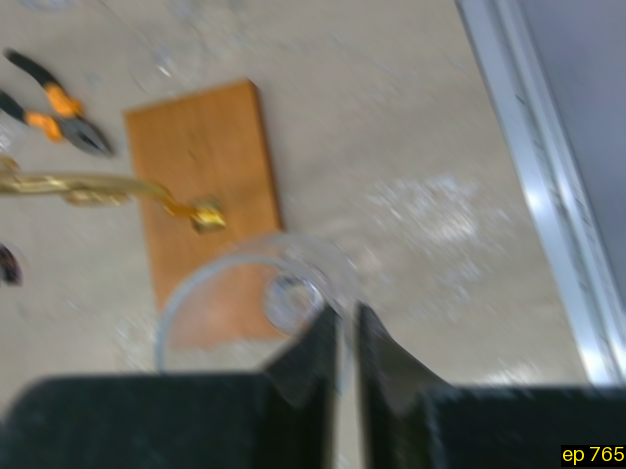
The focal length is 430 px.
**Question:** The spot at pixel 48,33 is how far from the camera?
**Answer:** 437 millimetres

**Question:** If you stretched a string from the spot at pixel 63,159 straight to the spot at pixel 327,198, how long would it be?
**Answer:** 261 millimetres

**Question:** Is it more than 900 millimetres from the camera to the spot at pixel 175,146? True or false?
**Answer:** false

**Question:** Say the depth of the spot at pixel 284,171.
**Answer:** 378 millimetres

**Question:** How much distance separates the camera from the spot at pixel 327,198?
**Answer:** 368 millimetres

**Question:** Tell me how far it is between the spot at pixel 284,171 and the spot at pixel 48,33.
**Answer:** 276 millimetres

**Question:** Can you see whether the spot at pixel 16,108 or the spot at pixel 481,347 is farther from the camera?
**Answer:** the spot at pixel 16,108

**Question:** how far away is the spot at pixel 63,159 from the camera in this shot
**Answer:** 429 millimetres

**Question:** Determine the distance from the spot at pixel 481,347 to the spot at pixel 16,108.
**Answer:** 479 millimetres

